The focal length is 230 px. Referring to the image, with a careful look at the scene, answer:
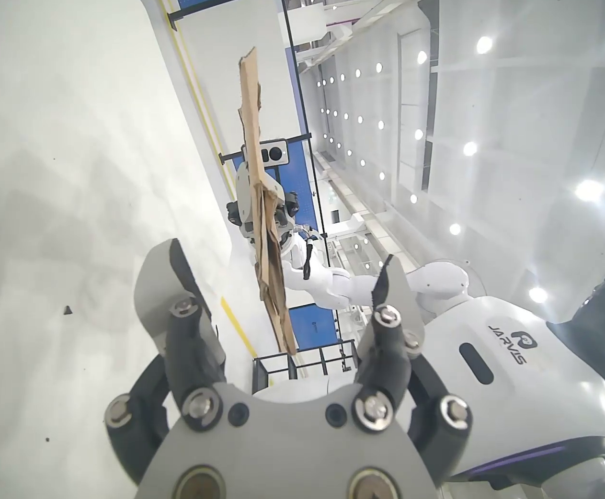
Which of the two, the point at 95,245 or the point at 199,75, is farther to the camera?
the point at 199,75

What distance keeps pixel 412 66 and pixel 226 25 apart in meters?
3.584

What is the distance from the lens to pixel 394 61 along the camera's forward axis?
4.449 meters

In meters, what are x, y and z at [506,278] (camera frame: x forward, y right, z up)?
(3.721, 3.315, -0.468)

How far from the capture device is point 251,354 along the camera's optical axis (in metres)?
2.414

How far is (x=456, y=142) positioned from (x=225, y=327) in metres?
4.500

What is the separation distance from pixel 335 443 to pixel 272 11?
3177 millimetres

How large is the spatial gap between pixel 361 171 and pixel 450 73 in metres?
3.181

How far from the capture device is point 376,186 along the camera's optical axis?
20.618 ft

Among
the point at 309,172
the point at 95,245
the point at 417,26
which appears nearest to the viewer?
the point at 95,245

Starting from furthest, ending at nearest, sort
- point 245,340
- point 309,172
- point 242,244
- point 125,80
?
point 309,172 > point 242,244 > point 245,340 > point 125,80

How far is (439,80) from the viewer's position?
12.334 ft

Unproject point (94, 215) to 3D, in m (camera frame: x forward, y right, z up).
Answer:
(0.223, -0.220, 0.037)

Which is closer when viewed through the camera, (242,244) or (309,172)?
(242,244)

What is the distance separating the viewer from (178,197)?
1.379 ft

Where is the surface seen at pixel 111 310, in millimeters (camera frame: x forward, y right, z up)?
(220, -199, -64)

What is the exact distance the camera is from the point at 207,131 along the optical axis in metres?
2.651

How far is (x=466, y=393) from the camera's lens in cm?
34.0

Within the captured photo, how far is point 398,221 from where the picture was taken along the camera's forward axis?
5.717 metres

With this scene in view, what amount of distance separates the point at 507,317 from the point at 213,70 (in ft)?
10.257

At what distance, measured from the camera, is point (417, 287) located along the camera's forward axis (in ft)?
1.869

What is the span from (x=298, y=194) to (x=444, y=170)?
9.516 ft

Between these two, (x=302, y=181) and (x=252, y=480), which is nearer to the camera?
(x=252, y=480)
